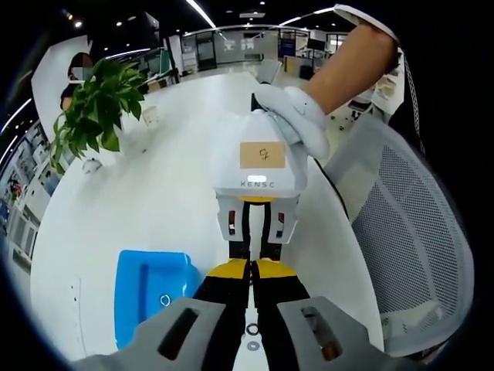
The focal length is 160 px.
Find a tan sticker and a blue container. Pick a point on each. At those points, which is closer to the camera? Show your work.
Tan sticker: pixel (258, 154), depth ≈ 9.3 cm
Blue container: pixel (153, 278), depth ≈ 19.3 cm
Compare the depths: 9.3 < 19.3
Answer: tan sticker
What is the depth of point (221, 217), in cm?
16.5
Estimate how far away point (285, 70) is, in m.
3.937
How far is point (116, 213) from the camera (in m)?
0.279
